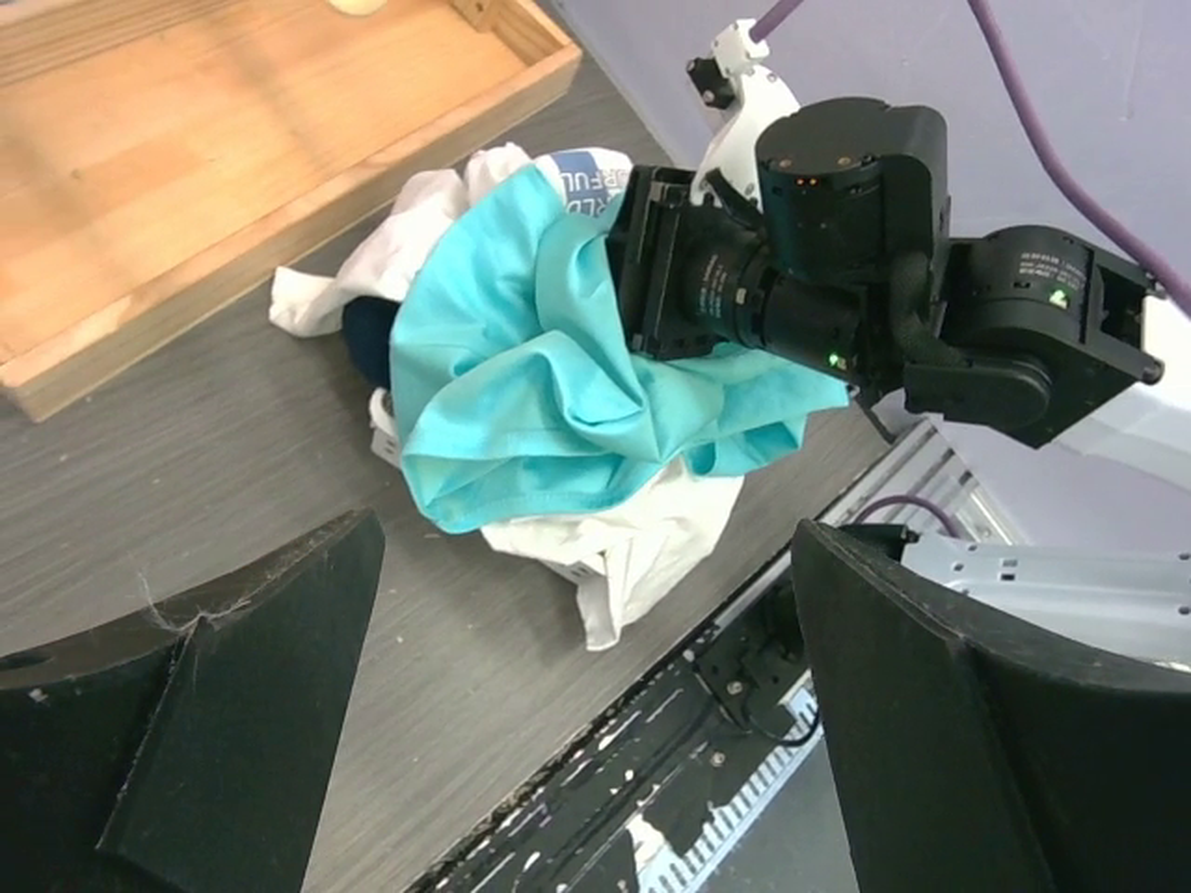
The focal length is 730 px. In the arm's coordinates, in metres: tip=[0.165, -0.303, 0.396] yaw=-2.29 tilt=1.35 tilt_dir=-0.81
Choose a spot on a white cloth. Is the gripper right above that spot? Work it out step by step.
White cloth: at (642, 544)
Going straight down, the gripper lands at: (361, 710)
Error right in the picture ~ 0.155 m
Error up in the picture ~ 0.104 m
Picture right, in the arm's axes = (cos(yaw), sin(yaw)) = (cos(-2.29), sin(-2.29)) = (-0.659, -0.752)
Picture up, in the arm's axes = (-sin(yaw), cos(yaw)) = (0.752, -0.659)
Move = error right * picture right + error up * picture up = 0.155 * (-0.659, -0.752) + 0.104 * (0.752, -0.659) = (-0.024, -0.185) m
New position = tip + move = (0.165, -0.303) + (-0.024, -0.185) = (0.141, -0.488) m
Length of the move = sqrt((-0.024)**2 + (-0.185)**2) = 0.187 m
Lined up (within 0.02 m)? 0.187 >= 0.02, so no
